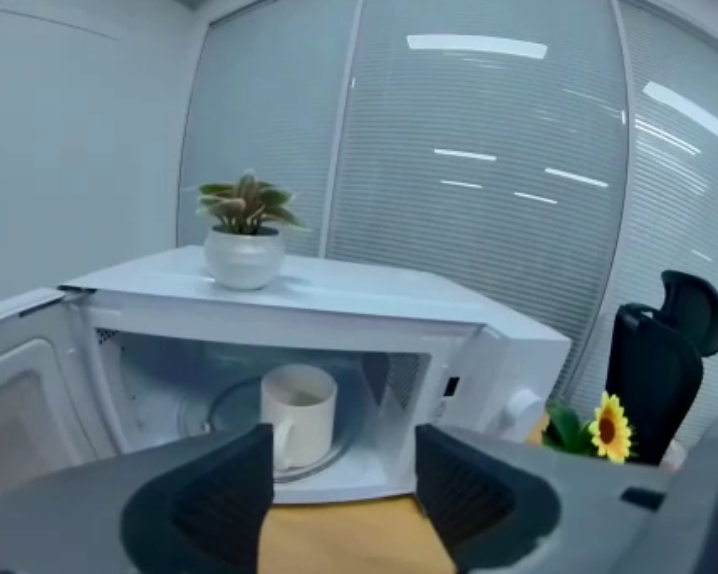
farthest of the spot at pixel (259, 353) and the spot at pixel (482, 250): The spot at pixel (482, 250)
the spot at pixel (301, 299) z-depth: 18.5 cm
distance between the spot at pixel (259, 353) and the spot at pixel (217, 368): 8.2 cm
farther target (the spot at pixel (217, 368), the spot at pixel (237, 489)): The spot at pixel (217, 368)
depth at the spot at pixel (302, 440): 22.5 cm
